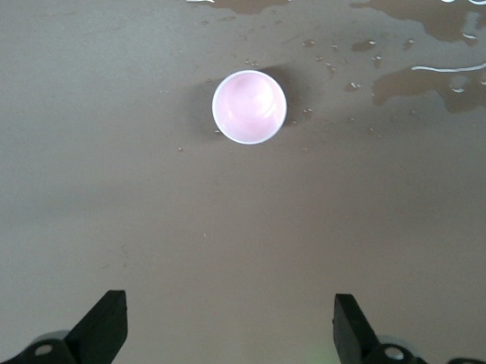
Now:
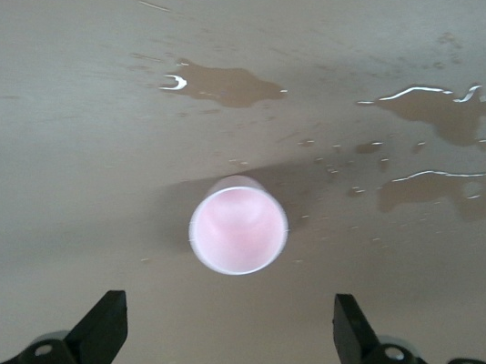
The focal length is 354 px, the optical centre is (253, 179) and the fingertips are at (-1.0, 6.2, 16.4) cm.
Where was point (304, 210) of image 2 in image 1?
[307, 104]
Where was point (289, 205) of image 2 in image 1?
[295, 99]
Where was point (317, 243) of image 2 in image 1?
[319, 133]
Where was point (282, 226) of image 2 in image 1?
[288, 116]
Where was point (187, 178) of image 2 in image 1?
[211, 78]
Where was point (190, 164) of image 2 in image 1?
[212, 65]
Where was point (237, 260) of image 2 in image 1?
[249, 136]
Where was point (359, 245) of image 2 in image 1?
[356, 135]
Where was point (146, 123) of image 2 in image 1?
[176, 31]
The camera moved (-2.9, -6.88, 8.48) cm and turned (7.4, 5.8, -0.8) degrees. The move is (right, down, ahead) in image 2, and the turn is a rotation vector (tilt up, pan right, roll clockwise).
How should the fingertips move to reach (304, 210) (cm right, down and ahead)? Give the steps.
Match in image 1: (307, 104)
Lens distortion: small
Without the rotation = (307, 104) rotated by (-7.4, -5.8, 0.8) degrees = (271, 152)
Shift in y = 152 - 210 = -58 px
Pixels from centre = 152 - 179 = -27 px
Depth = (focal length * move down - pixels from centre * move ahead) / shift = (354 * (-6.88) - (-27) * 8.48) / (-58) = (-2435.52 - (-228.96)) / (-58) = -2206.56 / (-58) = 38.0 cm
Right of the camera = (x - centre x) * depth / focal length = (304 - 253) * 38.0 / 354 = 5.5 cm
Down from the camera = (y - centre y) * depth / focal length = (210 - 179) * 38.0 / 354 = 3.3 cm
From the fingertips = (right, down, depth) - fingertips = (5.5, 3.3, 38.0) - (-1.0, 6.2, 16.4) = (6.5, -2.9, 21.6) cm
Between the fingers? no
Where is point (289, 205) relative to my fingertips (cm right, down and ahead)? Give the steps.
Match in image 1: (295, 99)
Lens distortion: small
Without the rotation = (295, 99) rotated by (-7.4, -5.8, 0.8) degrees = (259, 147)
Shift in y = 147 - 205 = -58 px
Pixels from centre = 147 - 179 = -32 px
Depth = (focal length * move down - pixels from centre * move ahead) / shift = (354 * (-6.88) - (-32) * 8.48) / (-58) = (-2435.52 - (-271.36)) / (-58) = -2164.16 / (-58) = 37.3 cm
Right of the camera = (x - centre x) * depth / focal length = (289 - 253) * 37.3 / 354 = 3.8 cm
Down from the camera = (y - centre y) * depth / focal length = (205 - 179) * 37.3 / 354 = 2.7 cm
From the fingertips = (right, down, depth) - fingertips = (3.8, 2.7, 37.3) - (-1.0, 6.2, 16.4) = (4.8, -3.5, 20.9) cm
Between the fingers? no
